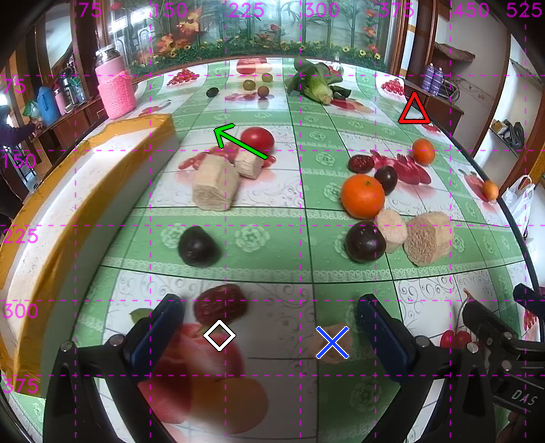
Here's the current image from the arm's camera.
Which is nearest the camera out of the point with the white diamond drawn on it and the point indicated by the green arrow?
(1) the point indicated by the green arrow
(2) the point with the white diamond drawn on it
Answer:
(2)
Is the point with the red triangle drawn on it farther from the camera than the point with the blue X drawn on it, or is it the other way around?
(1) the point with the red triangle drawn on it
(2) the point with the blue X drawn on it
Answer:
(1)
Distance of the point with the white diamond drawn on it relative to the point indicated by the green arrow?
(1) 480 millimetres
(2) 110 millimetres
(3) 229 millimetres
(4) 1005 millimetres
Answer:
(3)
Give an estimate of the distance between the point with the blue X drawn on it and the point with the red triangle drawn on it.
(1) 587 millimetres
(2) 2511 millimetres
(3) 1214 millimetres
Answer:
(1)
